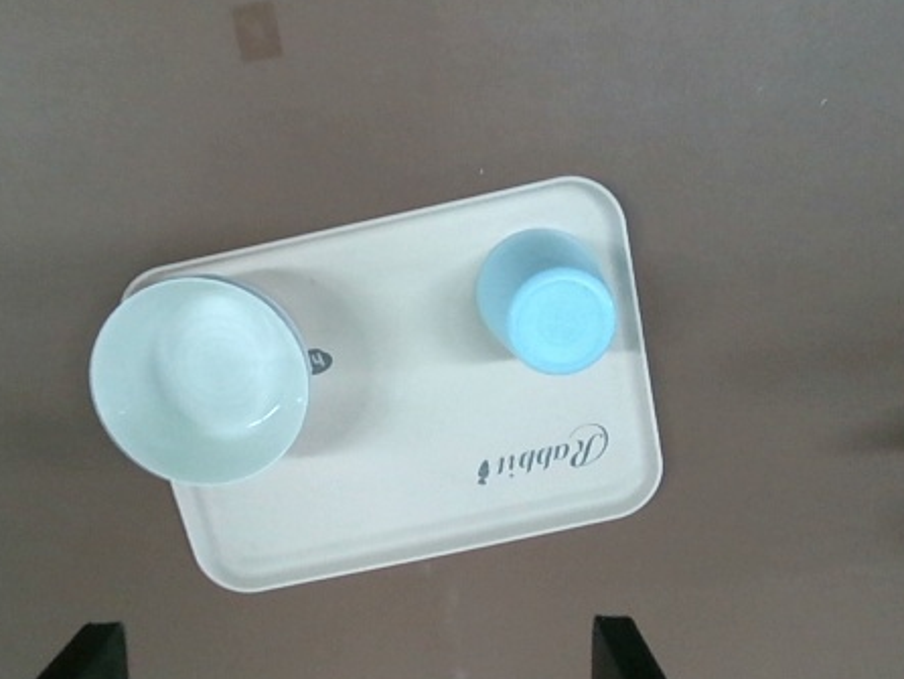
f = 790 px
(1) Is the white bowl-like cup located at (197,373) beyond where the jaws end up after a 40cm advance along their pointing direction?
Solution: no
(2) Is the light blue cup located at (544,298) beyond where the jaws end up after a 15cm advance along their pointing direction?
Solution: yes
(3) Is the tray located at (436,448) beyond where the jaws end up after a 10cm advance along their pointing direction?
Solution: yes
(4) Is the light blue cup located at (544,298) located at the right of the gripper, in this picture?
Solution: yes
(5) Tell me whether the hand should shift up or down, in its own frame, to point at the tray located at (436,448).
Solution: down
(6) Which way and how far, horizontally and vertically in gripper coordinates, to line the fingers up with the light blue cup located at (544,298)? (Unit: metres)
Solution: right: 0.075m, then up: 0.061m
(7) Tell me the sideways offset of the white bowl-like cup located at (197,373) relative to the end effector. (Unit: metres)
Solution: left: 0.119m
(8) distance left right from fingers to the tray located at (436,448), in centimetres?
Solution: right: 2.4cm
